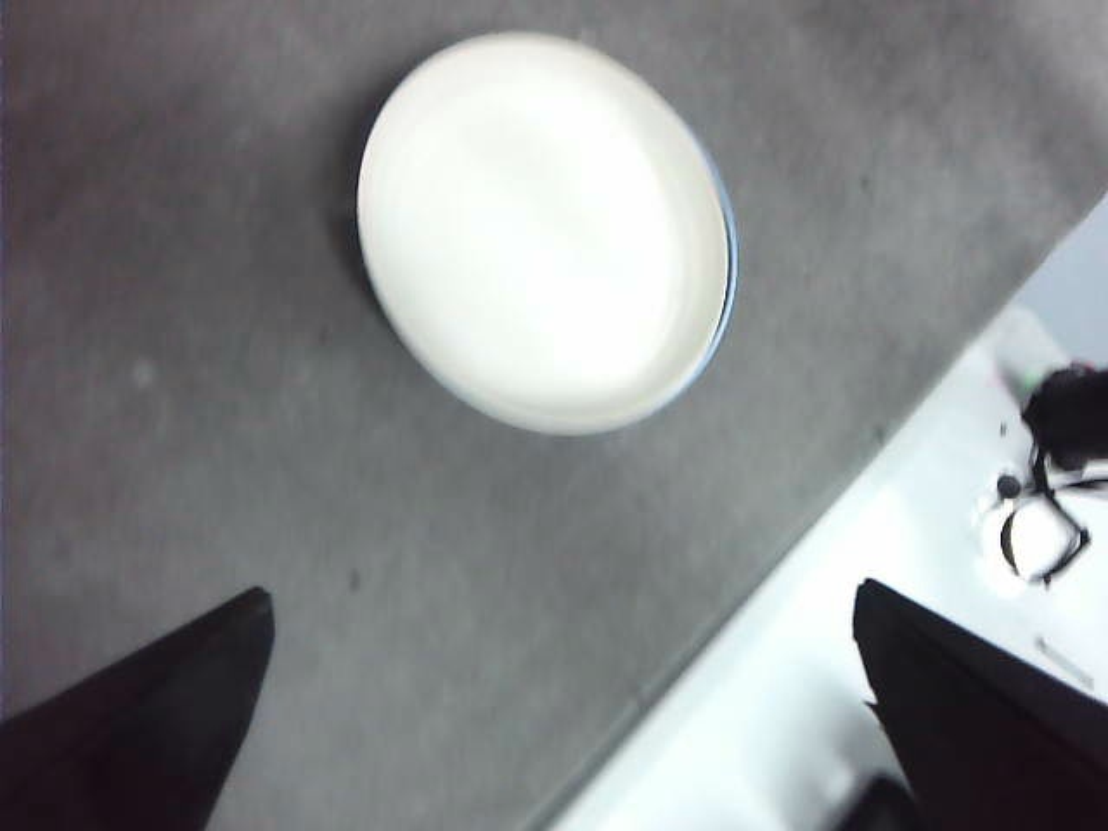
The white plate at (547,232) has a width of 21 centimetres.
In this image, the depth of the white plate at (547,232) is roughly 42 centimetres.
